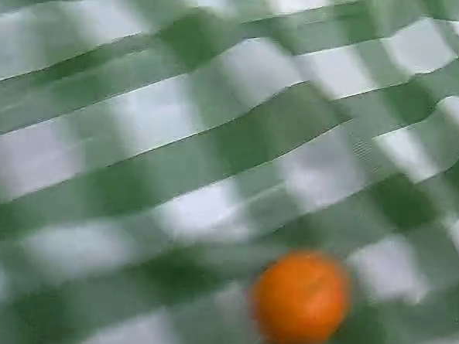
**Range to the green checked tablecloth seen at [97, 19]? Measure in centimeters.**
26.9 cm

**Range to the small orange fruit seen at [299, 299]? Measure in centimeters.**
21.3 cm

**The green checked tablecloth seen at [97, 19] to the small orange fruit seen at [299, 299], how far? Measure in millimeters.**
164 mm

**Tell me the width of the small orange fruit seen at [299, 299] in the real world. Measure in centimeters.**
4.2 cm

